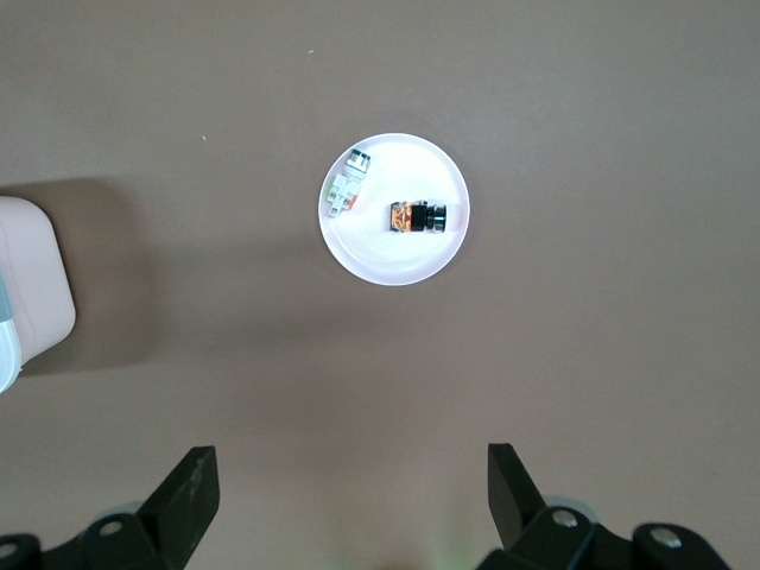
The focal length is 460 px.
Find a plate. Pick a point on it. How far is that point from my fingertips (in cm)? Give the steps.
Where the fingertips would meet: at (352, 454), depth: about 16.4 cm
Plate: at (410, 171), depth: about 56.1 cm
Ahead = object depth - fingertip depth = 56.1 - 16.4 = 39.7 cm
Right of the fingertips: about 4.4 cm
Down from the fingertips: about -20.1 cm
Total distance = sqrt(ahead^2 + right^2 + down^2) = sqrt(39.7^2 + 4.4^2 + (-20.1)^2) = 44.7 cm
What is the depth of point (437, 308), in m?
0.603
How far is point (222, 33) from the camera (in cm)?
53.9
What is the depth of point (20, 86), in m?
0.561
